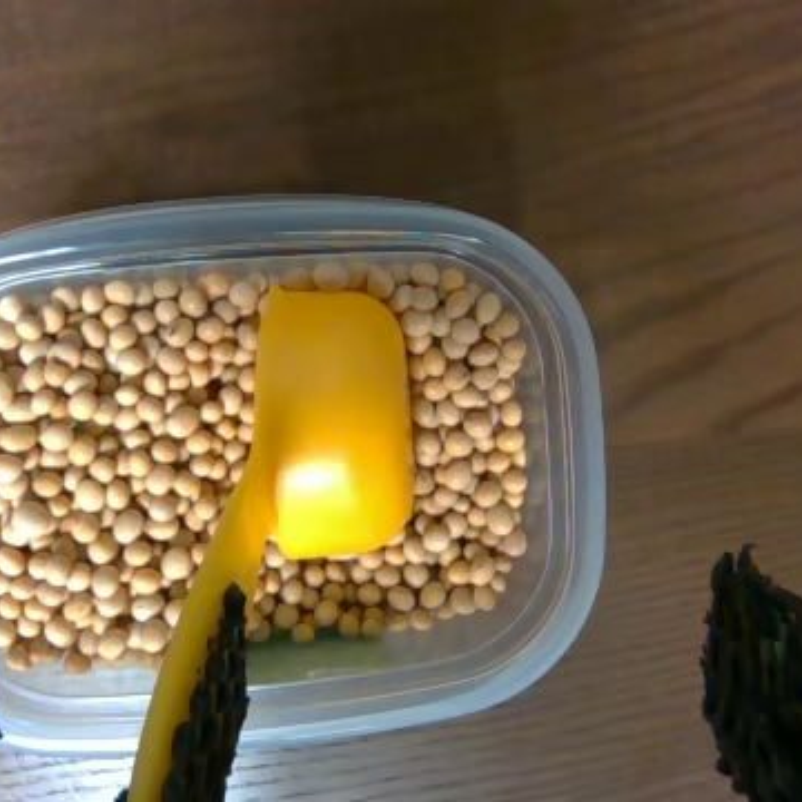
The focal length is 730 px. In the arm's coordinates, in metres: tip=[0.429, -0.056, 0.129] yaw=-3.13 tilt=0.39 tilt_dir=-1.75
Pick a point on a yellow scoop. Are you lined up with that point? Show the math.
Yellow scoop: pixel (324, 486)
Where the gripper would land: (304, 543)
Offset right in the image: about 0.004 m
Offset up in the image: about 0.014 m
Image right, in the arm's axes = (cos(yaw), sin(yaw)) = (cos(-3.13), sin(-3.13)) = (-1.000, -0.012)
Image up, in the arm's axes = (-sin(yaw), cos(yaw)) = (0.012, -1.000)
Move = offset right * image right + offset up * image up = 0.004 * (-1.000, -0.012) + 0.014 * (0.012, -1.000) = (-0.004, -0.014) m
Goal = tip + move = (0.429, -0.056) + (-0.004, -0.014) = (0.425, -0.070) m
Distance to move = sqrt((-0.004)^2 + (-0.014)^2) = 0.015 m
Lined up (within 0.02 m)? 0.015 < 0.02, so yes
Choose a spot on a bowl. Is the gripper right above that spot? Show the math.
Bowl: pixel (339, 689)
Where the gripper would land: (304, 543)
Offset right in the image: about 0.009 m
Offset up in the image: about -0.036 m
Image right, in the arm's axes = (cos(yaw), sin(yaw)) = (cos(-3.13), sin(-3.13)) = (-1.000, -0.012)
Image up, in the arm's axes = (-sin(yaw), cos(yaw)) = (0.012, -1.000)
Move = offset right * image right + offset up * image up = 0.009 * (-1.000, -0.012) + (-0.036) * (0.012, -1.000) = (-0.009, 0.036) m
Goal = tip + move = (0.429, -0.056) + (-0.009, 0.036) = (0.420, -0.020) m
Distance to move = sqrt((-0.009)^2 + 0.036^2) = 0.037 m
Lined up (within 0.02 m)? 0.037 >= 0.02, so no
